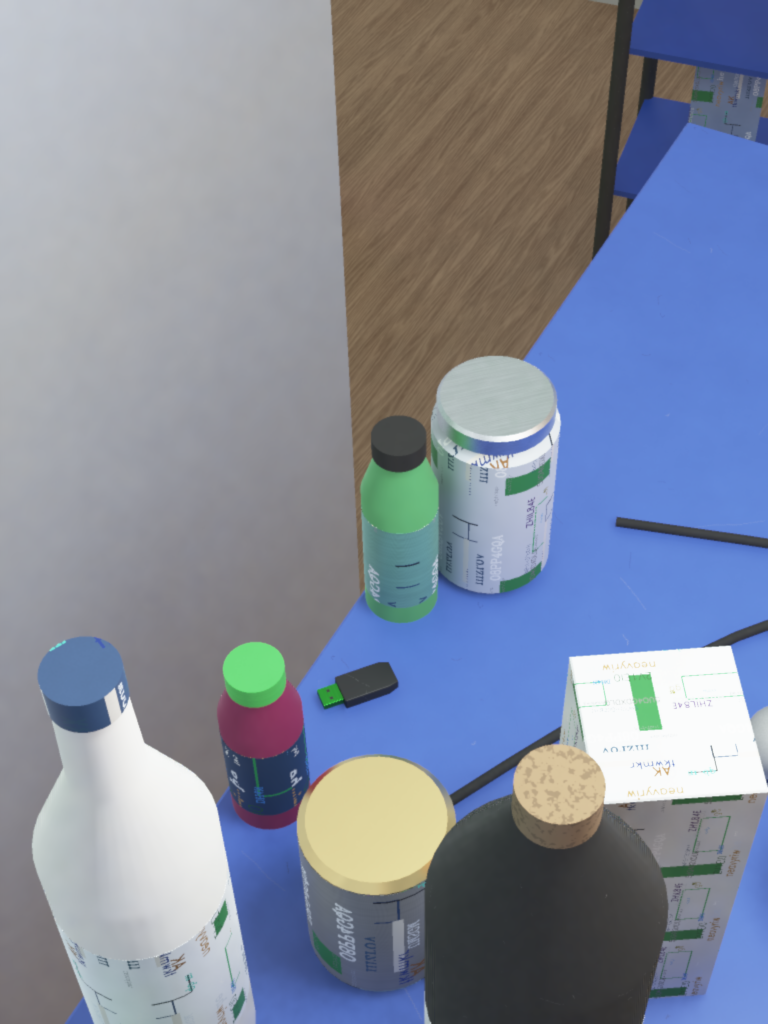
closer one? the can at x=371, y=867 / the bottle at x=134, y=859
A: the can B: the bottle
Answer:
B
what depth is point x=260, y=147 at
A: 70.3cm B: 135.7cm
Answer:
B
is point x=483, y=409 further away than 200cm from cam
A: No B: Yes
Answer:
A
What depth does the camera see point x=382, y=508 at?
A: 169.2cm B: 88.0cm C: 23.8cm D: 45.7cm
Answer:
B
